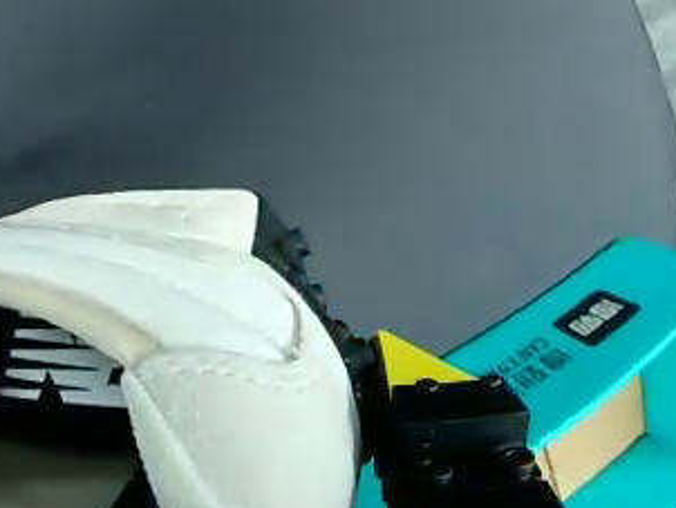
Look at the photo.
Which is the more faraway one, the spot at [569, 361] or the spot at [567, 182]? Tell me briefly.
Looks like the spot at [567, 182].

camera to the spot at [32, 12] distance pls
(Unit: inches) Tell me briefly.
Looks like 10.1 inches.

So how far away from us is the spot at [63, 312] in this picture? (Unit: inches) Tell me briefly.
Roughly 2.9 inches from the viewpoint.

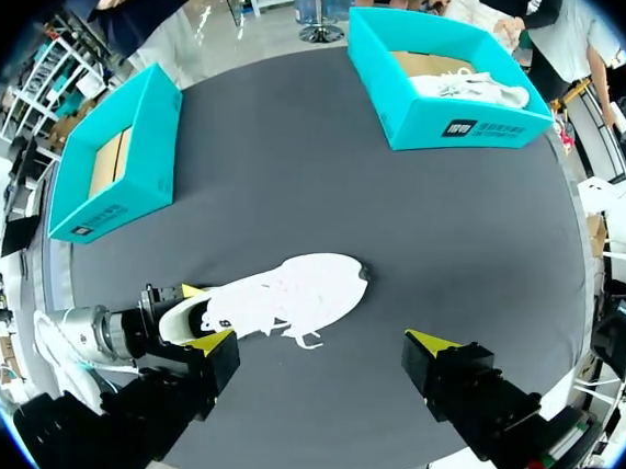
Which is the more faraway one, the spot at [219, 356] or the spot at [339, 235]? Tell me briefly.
Looks like the spot at [339, 235].

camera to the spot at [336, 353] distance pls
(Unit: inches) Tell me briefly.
Looks like 12.6 inches.

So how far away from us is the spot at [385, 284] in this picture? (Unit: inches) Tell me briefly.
Roughly 13.0 inches from the viewpoint.

